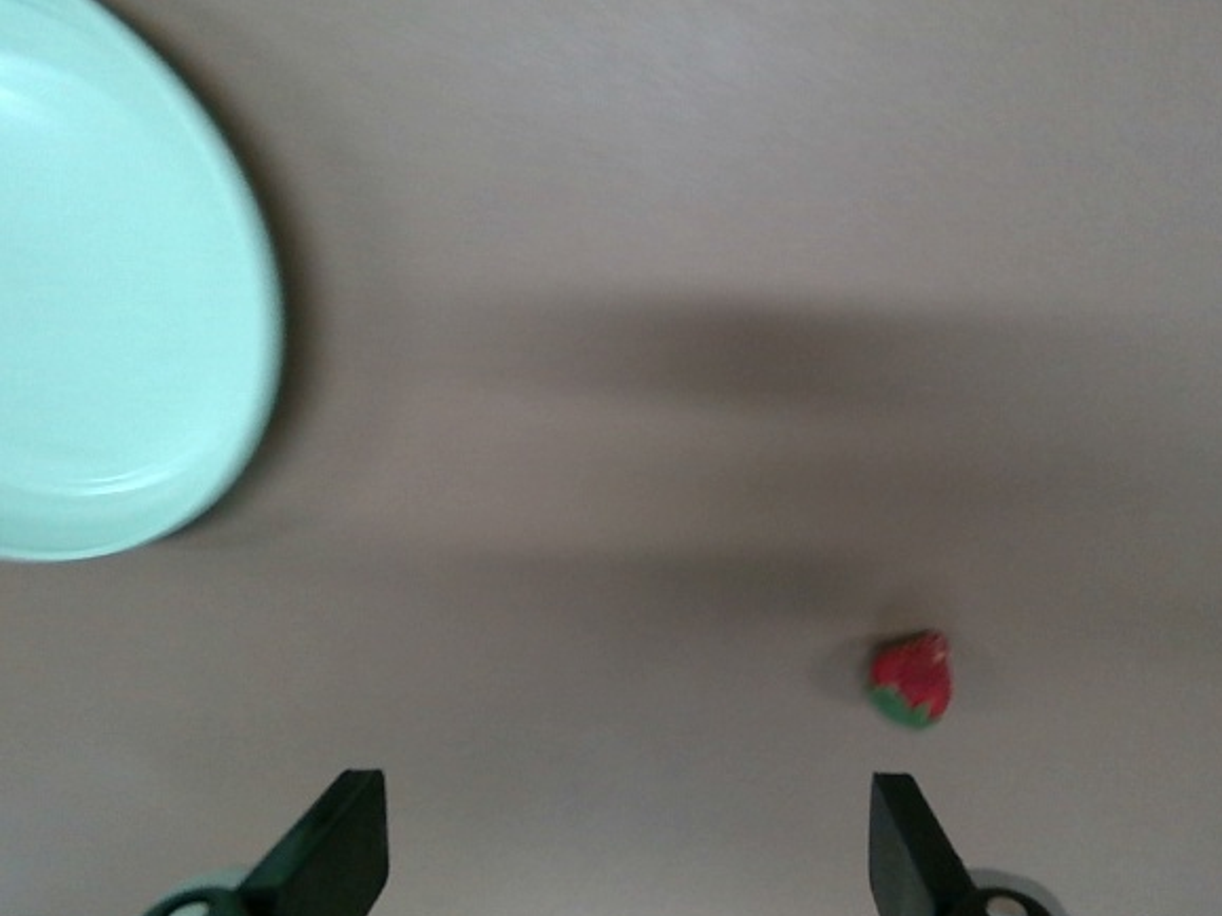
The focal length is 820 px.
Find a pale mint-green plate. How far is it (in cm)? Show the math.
Position in the image: (138, 271)
Opposite edges: (140, 41), (140, 543)
Size in pixels = 543 - 41 = 502 px
Real size ~ 16.0 cm
Depth = focal length * real size / size in pixels = 820 * 16.0 / 502 = 26.1 cm
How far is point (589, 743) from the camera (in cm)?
33.5
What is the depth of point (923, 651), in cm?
30.3
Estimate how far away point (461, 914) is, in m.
0.371
